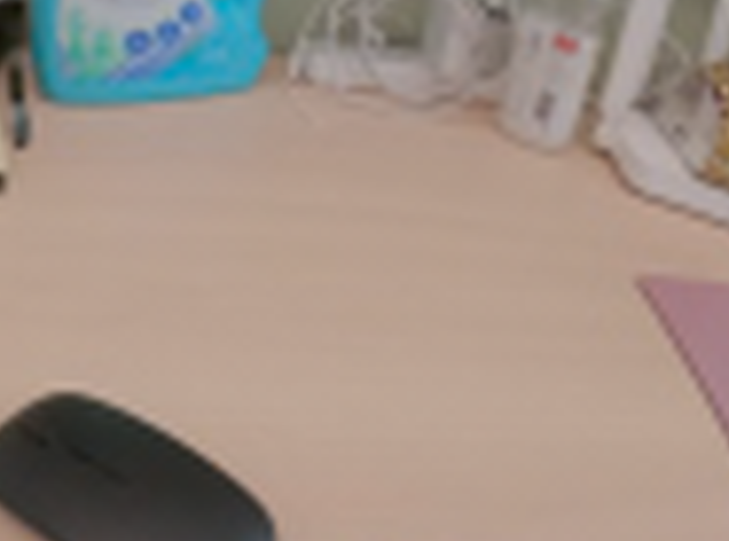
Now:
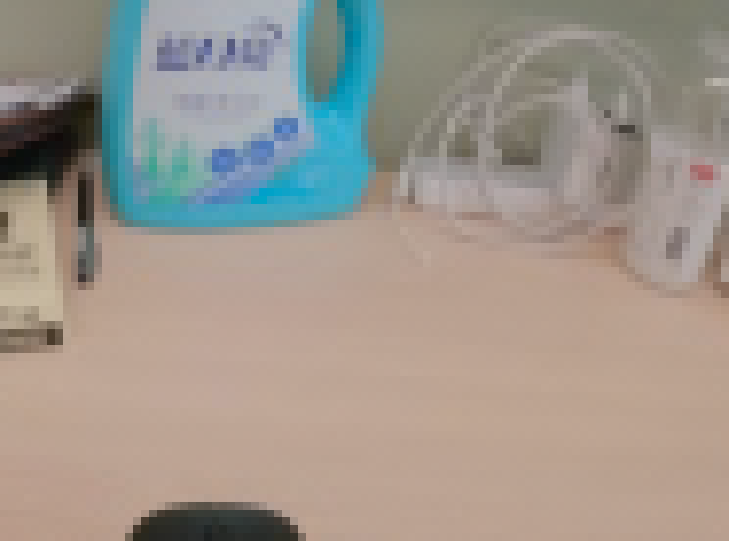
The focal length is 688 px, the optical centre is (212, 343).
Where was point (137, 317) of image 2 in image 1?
[67, 168]
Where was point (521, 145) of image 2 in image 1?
[404, 29]
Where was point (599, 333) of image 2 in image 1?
[471, 176]
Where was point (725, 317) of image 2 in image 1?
[599, 174]
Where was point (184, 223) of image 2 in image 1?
[104, 98]
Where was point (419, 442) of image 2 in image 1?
[308, 247]
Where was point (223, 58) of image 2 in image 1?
out of view
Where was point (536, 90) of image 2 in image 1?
out of view
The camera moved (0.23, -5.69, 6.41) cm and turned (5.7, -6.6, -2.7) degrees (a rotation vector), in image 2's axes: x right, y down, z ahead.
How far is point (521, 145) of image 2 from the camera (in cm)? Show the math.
Match in image 1: (404, 29)
Lens distortion: too large to triangulate
Depth by eye ≈ 49.4 cm
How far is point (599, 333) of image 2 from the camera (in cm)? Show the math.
Match in image 1: (471, 176)
Lens distortion: too large to triangulate
Depth by eye ≈ 36.7 cm
